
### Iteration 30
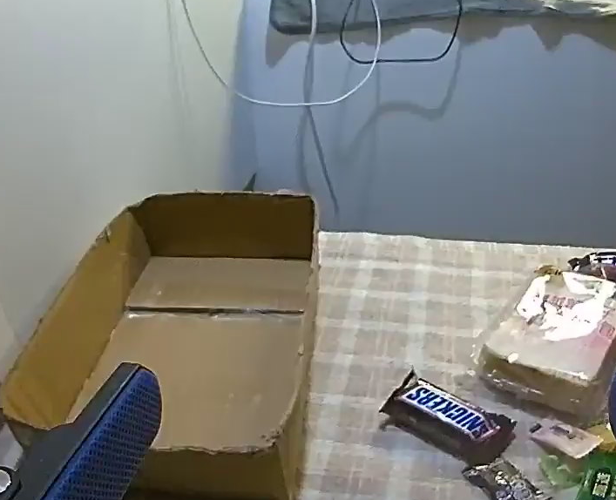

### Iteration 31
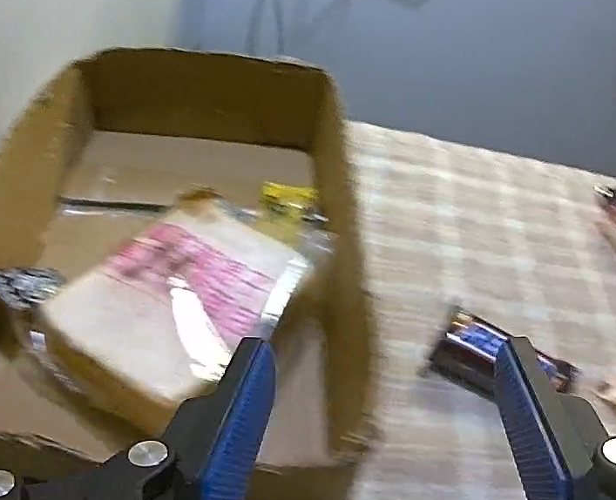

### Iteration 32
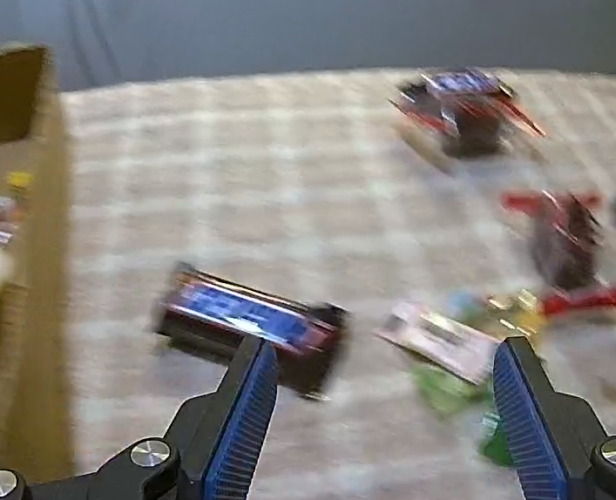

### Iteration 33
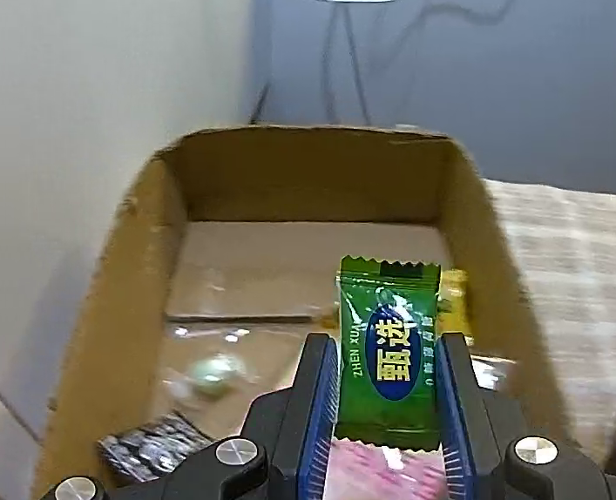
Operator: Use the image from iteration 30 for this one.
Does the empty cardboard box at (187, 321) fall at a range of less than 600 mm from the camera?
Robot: yes
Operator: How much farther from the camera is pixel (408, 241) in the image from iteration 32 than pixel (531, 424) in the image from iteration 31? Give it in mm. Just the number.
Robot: 184
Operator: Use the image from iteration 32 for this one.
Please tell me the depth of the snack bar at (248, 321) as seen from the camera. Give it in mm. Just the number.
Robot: 208
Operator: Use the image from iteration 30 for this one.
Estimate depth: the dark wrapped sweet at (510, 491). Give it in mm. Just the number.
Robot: 256
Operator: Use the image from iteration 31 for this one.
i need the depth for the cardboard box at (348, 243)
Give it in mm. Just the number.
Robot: 231
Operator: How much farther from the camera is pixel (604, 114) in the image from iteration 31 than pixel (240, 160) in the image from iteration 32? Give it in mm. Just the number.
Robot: 484
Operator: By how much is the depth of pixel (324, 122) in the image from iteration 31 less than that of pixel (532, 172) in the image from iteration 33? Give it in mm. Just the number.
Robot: 472
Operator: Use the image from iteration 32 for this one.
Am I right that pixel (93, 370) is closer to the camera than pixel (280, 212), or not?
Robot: yes
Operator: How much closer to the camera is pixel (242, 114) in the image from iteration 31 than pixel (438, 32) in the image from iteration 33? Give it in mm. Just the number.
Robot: 328
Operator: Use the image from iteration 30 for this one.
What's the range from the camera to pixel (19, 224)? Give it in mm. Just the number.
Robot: 360
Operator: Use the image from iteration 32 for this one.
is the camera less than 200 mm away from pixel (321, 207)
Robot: no
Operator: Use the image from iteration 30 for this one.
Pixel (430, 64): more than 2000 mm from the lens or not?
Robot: no
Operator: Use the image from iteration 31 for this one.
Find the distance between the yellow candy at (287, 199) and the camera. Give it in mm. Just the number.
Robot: 303
